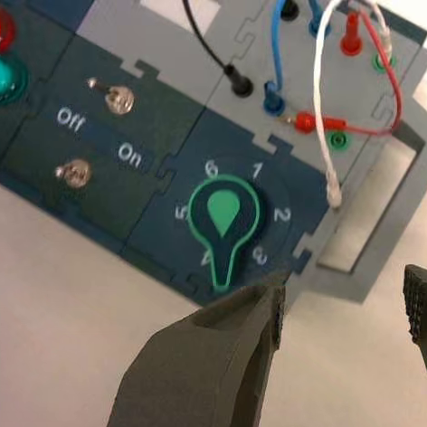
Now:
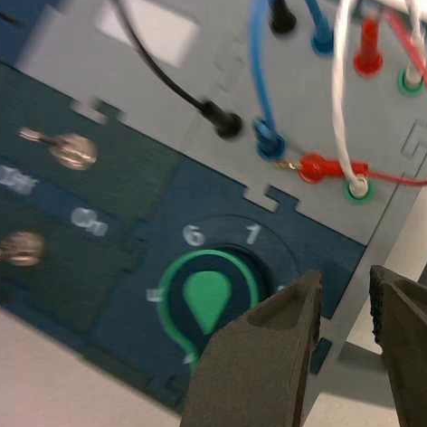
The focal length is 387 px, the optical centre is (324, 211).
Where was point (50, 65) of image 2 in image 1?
[101, 29]
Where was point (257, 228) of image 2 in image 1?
[260, 166]
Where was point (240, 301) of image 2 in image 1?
[247, 215]
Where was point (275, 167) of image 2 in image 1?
[276, 120]
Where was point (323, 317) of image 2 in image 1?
[306, 234]
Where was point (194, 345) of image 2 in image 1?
[211, 245]
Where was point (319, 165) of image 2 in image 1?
[310, 121]
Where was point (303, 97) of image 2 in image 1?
[300, 68]
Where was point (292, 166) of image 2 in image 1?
[290, 120]
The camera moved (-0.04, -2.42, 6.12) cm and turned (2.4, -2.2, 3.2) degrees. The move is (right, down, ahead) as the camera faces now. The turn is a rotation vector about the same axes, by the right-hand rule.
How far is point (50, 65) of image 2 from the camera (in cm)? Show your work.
Match in image 1: (101, 29)
Lens distortion: too large to triangulate
Estimated depth ~ 19.5 cm
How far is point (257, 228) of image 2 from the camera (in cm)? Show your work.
Match in image 1: (260, 166)
Lens distortion: small
Corrected for the turn = (260, 166) rotated by (-2.4, 2.2, -3.2) degrees = (273, 186)
Disparity in y = 186 - 228 = -42 px
Pixels from centre = 186 - 211 = -25 px
Depth = (focal length * move down - pixels from centre * move ahead) / disparity = (387 * (-2.42) - (-25) * 6.12) / (-42) = (-936.54 - (-153)) / (-42) = -783.54 / (-42) = 18.7 cm
